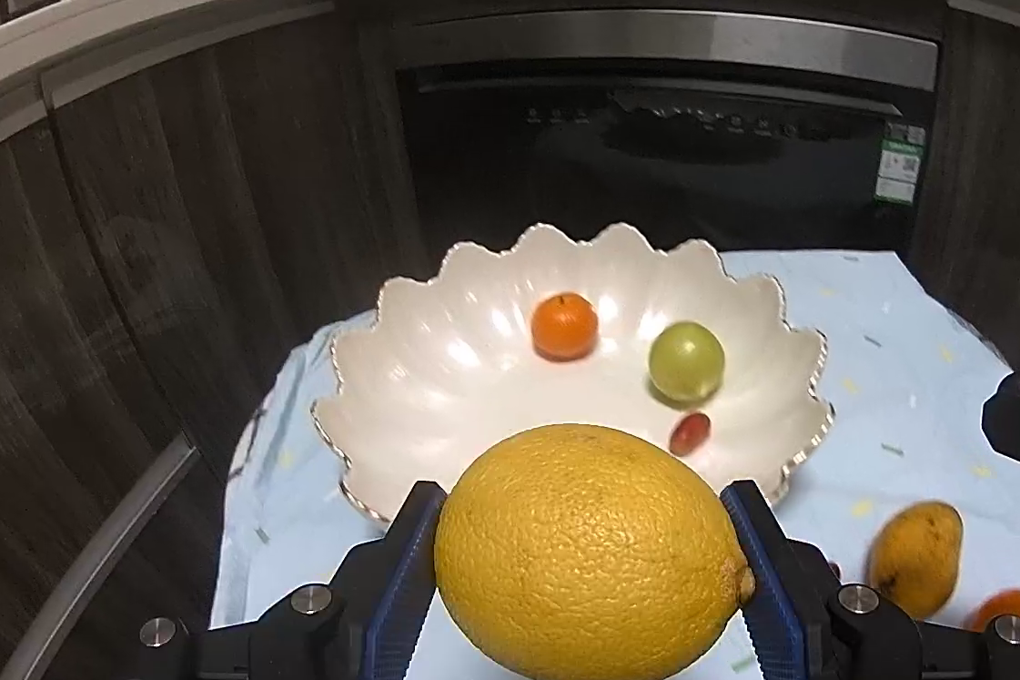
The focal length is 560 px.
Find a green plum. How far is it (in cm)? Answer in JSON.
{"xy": [688, 359], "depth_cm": 32.8}
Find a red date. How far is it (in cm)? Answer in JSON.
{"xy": [692, 429], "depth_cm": 31.4}
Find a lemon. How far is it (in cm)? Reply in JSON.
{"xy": [591, 564], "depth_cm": 8.2}
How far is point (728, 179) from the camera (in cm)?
55.1
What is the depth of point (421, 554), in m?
0.09
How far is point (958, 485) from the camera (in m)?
0.28
